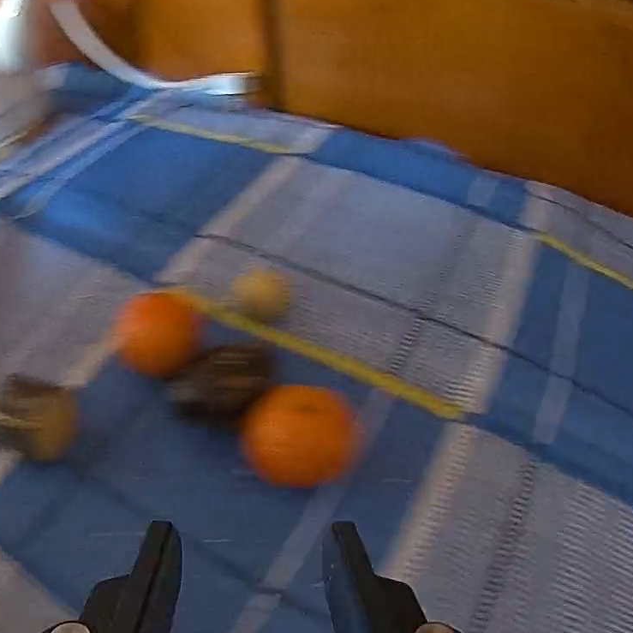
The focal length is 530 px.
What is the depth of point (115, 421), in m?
0.236
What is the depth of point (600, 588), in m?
0.174
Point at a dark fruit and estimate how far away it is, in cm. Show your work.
Pixel: (223, 383)
Endpoints: (190, 420), (254, 342)
Size in the image = √((254 − 190)² + (420 − 342)²) = 101 px
True size ≈ 4.1 cm
Distance from the camera = focal length × true size ÷ size in the image = 530 × 4.1 ÷ 101 = 21.5 cm
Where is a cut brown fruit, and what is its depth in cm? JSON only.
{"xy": [35, 417], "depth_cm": 20.1}
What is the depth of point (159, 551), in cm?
10.2
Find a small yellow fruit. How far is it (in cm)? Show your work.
Pixel: (262, 290)
Endpoints: (233, 284), (289, 304)
Size in the image = √((289 − 233)² + (304 − 284)²) = 59 px
True size ≈ 2.9 cm
Distance from the camera = focal length × true size ÷ size in the image = 530 × 2.9 ÷ 59 = 26.1 cm
